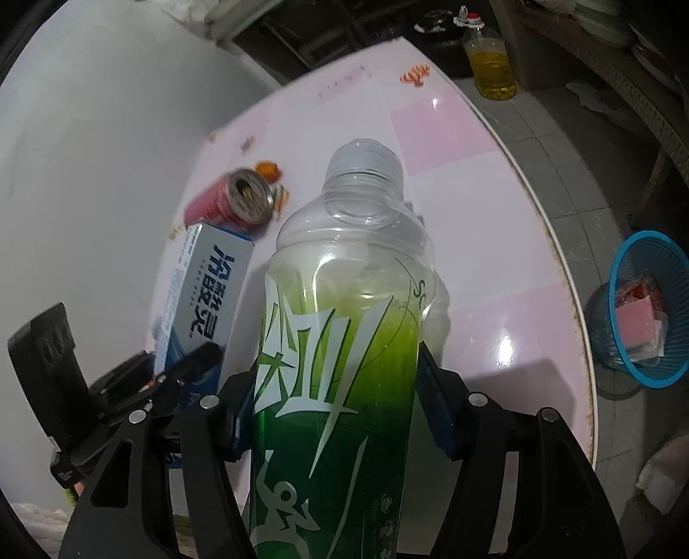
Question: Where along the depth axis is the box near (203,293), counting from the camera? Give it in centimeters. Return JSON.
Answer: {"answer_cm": 16.4}

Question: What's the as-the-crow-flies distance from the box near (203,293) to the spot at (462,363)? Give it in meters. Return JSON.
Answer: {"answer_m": 0.166}

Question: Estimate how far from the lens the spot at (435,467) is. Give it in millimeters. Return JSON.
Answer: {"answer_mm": 107}

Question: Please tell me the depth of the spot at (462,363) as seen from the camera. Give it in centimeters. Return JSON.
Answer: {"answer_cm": 12.0}

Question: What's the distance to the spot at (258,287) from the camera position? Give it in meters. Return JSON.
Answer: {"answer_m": 0.232}

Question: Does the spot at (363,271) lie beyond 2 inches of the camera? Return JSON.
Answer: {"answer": true}

